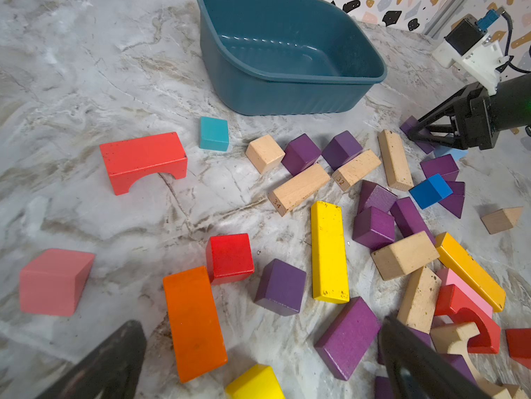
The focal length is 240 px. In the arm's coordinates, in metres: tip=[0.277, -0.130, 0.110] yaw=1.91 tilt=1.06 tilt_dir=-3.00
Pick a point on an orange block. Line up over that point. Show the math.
Orange block: at (193, 324)
Spot straight below the gripper: (221, 338)
Offset right in the picture ≈ -0.022 m
Offset up in the picture ≈ 0.006 m
Picture right, in the arm's axes = (cos(yaw), sin(yaw)) = (cos(1.91), sin(1.91)) = (-0.333, 0.943)
Picture up, in the arm's axes = (-sin(yaw), cos(yaw)) = (-0.943, -0.333)
Move = offset right · picture right + offset up · picture up = -0.022 · (-0.333, 0.943) + 0.006 · (-0.943, -0.333) = (0.002, -0.023) m
Goal = tip + move = (0.277, -0.130) + (0.002, -0.023) = (0.279, -0.153) m
Length of the move = √(0.002² + (-0.023)²) = 0.023 m
Lined up to begin with (within 0.02 m)? 0.023 ≥ 0.02, so no
